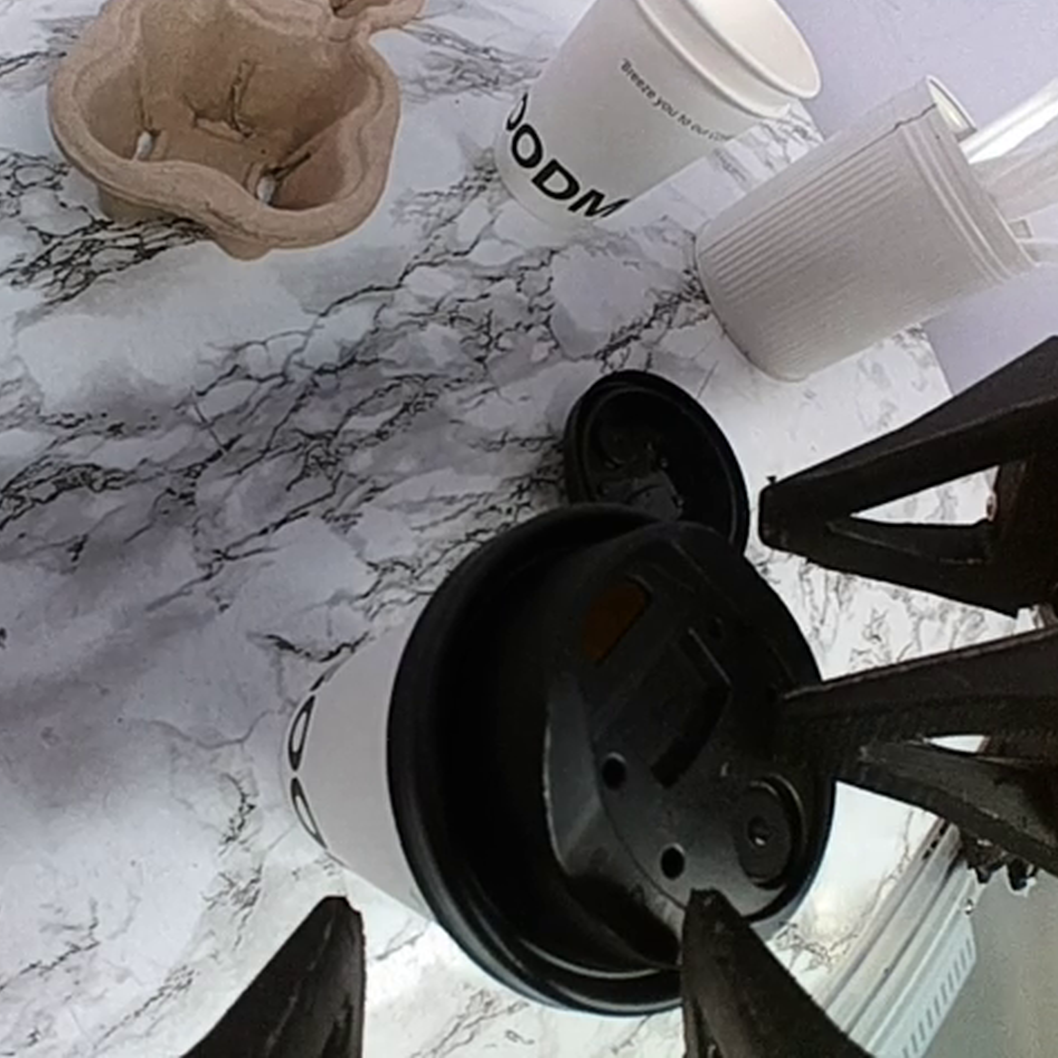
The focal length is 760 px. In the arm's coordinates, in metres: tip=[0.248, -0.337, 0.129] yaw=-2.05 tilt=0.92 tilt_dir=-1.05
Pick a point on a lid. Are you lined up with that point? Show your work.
Lid: pixel (647, 448)
Going straight down, the gripper lands at: (505, 924)
Gap right in the image ≈ 0.147 m
Gap up in the image ≈ 0.149 m
Image right, in the arm's axes = (cos(yaw), sin(yaw)) = (cos(-2.05), sin(-2.05)) = (-0.461, -0.887)
Image up, in the arm's axes = (-sin(yaw), cos(yaw)) = (0.887, -0.461)
Move = gap right * image right + gap up * image up = 0.147 * (-0.461, -0.887) + 0.149 * (0.887, -0.461) = (0.064, -0.199) m
Target = tip + move = (0.248, -0.337) + (0.064, -0.199) = (0.312, -0.536) m
Length of the move = sqrt(0.064^2 + (-0.199)^2) = 0.209 m
Lined up (within 0.02 m)? 0.209 >= 0.02, so no
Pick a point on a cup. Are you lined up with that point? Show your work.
Cup: pixel (875, 231)
Going straight down, the gripper lands at: (505, 924)
Gap right in the image ≈ 0.213 m
Gap up in the image ≈ 0.239 m
Image right, in the arm's axes = (cos(yaw), sin(yaw)) = (cos(-2.05), sin(-2.05)) = (-0.461, -0.887)
Image up, in the arm's axes = (-sin(yaw), cos(yaw)) = (0.887, -0.461)
Move = gap right * image right + gap up * image up = 0.213 * (-0.461, -0.887) + 0.239 * (0.887, -0.461) = (0.114, -0.299) m
Target = tip + move = (0.248, -0.337) + (0.114, -0.299) = (0.362, -0.636) m
Length of the move = sqrt(0.114^2 + (-0.299)^2) = 0.320 m
Lined up (within 0.02 m)? 0.320 >= 0.02, so no
